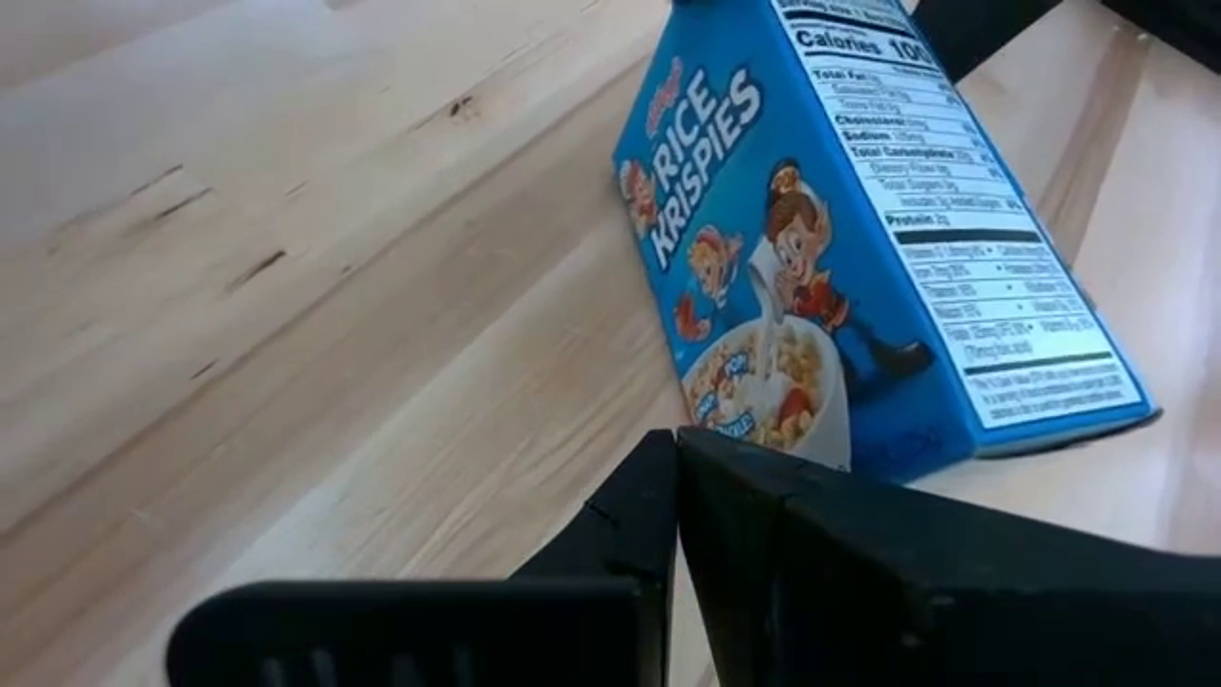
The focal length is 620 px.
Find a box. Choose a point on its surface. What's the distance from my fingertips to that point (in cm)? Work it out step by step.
Where the fingertips would meet: pixel (674, 456), depth ~ 11.0 cm
Box: pixel (891, 344), depth ~ 11.3 cm
Forward = object depth - fingertip depth = 11.3 - 11.0 = 0.3 cm
Right of the fingertips ~ 4.1 cm
Down from the fingertips ~ -2.0 cm
Distance = sqrt(forward**2 + right**2 + down**2) = sqrt(0.3**2 + 4.1**2 + (-2.0)**2) = 4.6 cm
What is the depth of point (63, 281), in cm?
15.9
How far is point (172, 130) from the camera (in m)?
0.19
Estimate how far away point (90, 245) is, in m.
0.17
